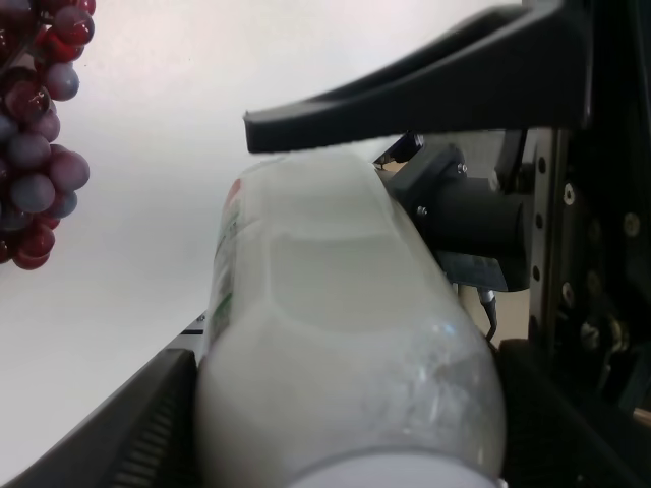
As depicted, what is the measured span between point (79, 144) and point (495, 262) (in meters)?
0.329

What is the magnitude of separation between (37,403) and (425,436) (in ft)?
1.100

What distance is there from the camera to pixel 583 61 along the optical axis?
111 millimetres

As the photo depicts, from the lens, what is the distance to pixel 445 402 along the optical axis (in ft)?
0.307

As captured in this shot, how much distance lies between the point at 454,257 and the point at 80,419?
1.043 ft

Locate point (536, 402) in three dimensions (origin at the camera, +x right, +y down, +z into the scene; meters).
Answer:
(0.033, 0.025, 0.098)

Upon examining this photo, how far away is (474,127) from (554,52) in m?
0.019

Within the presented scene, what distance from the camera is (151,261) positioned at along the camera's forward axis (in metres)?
0.406

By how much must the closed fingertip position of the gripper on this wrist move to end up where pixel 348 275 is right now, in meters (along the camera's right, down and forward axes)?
(0.000, -0.022, -0.007)

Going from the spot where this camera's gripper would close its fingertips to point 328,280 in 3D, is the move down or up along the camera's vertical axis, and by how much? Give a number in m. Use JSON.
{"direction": "up", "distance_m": 0.022}

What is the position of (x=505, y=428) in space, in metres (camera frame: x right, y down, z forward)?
(0.031, 0.032, 0.109)

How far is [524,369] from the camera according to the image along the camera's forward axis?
103mm

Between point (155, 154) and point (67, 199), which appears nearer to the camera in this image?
point (67, 199)

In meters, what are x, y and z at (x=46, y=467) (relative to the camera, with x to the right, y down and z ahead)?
(-0.036, 0.028, 0.079)

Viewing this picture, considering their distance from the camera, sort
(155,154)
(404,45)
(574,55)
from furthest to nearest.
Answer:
(404,45), (155,154), (574,55)

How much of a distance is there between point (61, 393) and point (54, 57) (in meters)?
0.195

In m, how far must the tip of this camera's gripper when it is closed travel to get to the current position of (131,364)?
0.321

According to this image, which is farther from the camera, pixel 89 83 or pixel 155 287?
pixel 155 287

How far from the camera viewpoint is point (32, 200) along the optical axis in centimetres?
27.5

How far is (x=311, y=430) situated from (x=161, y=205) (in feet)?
1.107

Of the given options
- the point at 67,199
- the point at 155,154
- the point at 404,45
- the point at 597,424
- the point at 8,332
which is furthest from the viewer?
the point at 404,45

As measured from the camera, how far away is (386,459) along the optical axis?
8.6cm

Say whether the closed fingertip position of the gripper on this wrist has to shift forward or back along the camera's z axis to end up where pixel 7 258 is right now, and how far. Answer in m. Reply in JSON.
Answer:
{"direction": "forward", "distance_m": 0.190}

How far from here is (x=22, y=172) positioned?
279 millimetres

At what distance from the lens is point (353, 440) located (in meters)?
0.088

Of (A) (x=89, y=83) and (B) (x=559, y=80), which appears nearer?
(B) (x=559, y=80)

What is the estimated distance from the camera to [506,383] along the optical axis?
0.110 m
